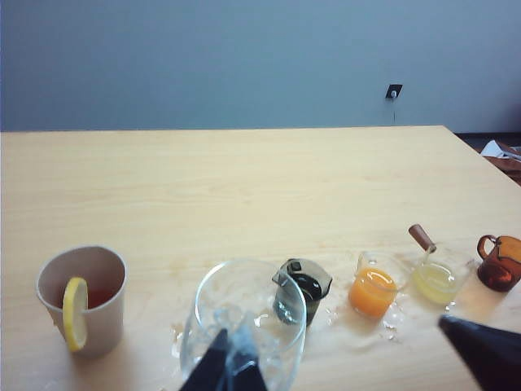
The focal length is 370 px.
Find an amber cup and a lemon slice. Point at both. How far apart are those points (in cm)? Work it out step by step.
Amber cup: pixel (500, 269), depth: about 51.9 cm
Lemon slice: pixel (75, 296), depth: about 29.0 cm
Difference in the image plane: about 47.6 cm
Depth difference = 51.9 - 29.0 = 22.9 cm
Straight-line distance = sqrt(difference in the image plane^2 + depth difference^2) = sqrt(47.6^2 + 22.9^2) = 52.8 cm
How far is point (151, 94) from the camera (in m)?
1.710
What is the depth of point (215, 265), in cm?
48.2
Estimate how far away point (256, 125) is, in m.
2.038
